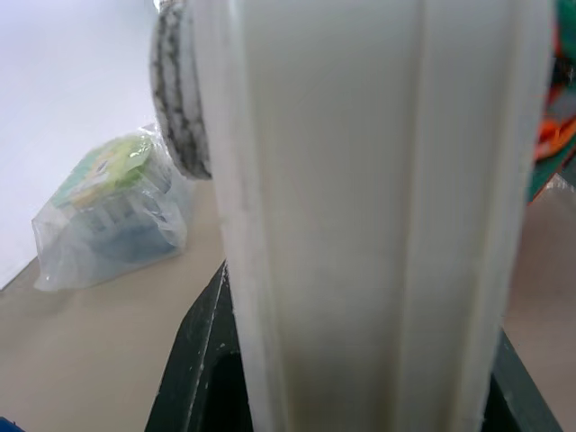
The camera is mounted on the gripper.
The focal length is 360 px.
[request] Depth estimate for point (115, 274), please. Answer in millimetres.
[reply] around 486 mm
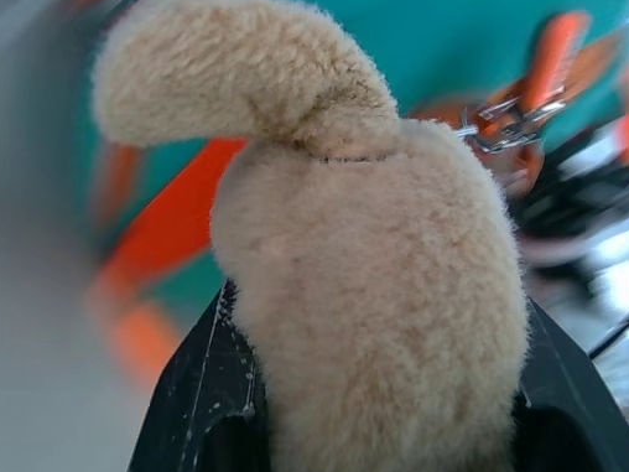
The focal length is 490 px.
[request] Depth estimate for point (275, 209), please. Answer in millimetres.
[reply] around 68 mm
